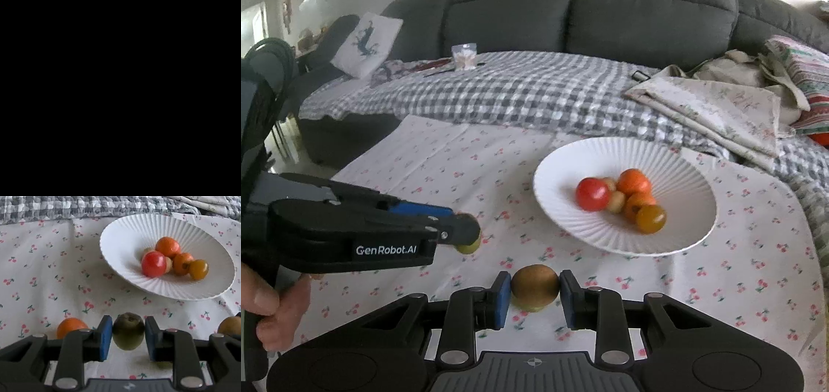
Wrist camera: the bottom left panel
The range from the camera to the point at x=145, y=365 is 8.8 in.
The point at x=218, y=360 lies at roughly 3.0 in from the camera.
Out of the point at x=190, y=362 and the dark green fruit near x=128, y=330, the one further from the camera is the dark green fruit near x=128, y=330.
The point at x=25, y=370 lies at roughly 2.7 in from the camera.
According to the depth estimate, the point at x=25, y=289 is 10.9 in from the camera.
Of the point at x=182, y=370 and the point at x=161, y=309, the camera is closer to the point at x=182, y=370.
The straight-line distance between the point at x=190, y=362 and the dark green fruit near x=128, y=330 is 2.8 in.
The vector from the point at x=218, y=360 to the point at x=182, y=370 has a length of 0.7 in.
